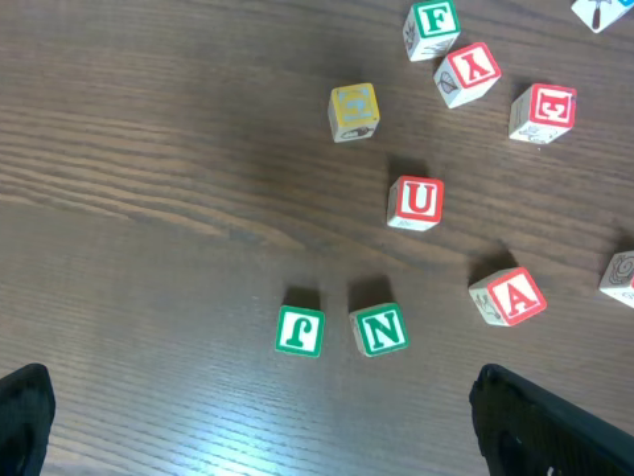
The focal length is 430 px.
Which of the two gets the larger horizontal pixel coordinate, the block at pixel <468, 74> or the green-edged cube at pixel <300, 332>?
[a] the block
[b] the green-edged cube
a
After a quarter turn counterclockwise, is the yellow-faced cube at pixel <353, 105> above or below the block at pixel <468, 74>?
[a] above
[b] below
b
